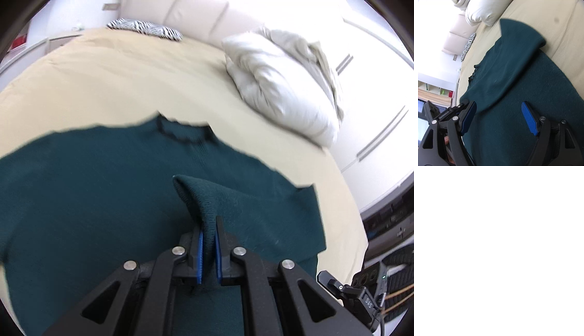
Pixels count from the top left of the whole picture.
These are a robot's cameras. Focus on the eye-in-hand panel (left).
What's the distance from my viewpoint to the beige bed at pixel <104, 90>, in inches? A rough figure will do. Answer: About 9 in
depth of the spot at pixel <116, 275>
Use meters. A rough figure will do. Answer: About 0.05 m
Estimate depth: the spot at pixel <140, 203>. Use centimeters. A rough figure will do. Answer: About 15 cm
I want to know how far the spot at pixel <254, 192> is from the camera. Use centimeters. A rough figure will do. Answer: About 25 cm
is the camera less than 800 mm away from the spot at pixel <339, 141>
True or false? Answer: False
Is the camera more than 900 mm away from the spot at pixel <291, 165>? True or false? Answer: False
